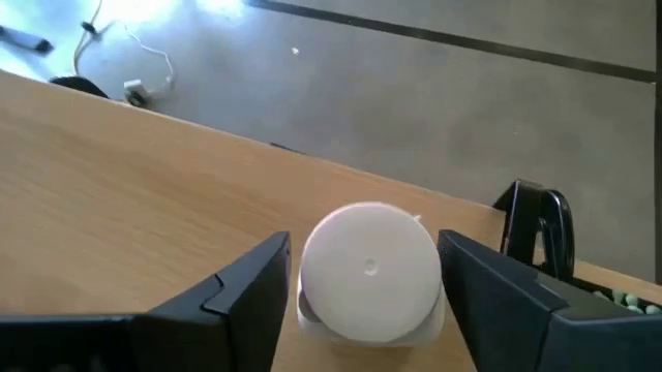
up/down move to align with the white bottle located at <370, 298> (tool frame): 0.2cm down.
